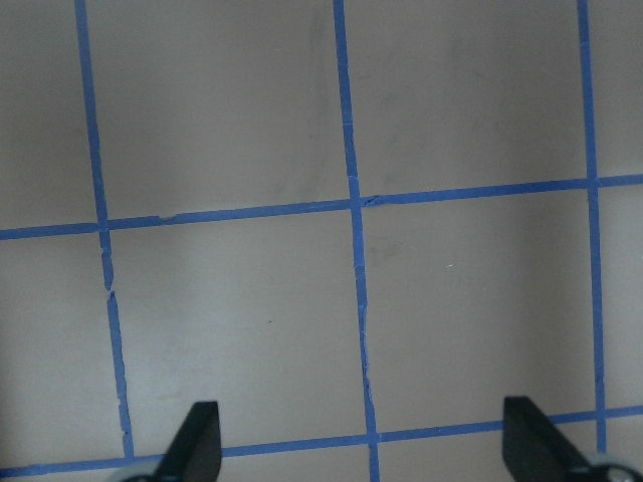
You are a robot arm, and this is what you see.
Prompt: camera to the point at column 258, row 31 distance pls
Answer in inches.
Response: 17

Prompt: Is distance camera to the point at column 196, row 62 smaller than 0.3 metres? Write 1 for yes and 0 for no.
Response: 0

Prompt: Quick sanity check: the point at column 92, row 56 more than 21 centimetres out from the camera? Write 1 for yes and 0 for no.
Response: 1

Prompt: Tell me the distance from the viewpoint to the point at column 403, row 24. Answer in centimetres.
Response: 44

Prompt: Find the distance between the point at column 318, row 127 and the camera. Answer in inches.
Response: 18

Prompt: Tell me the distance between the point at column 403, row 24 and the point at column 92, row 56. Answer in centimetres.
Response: 29

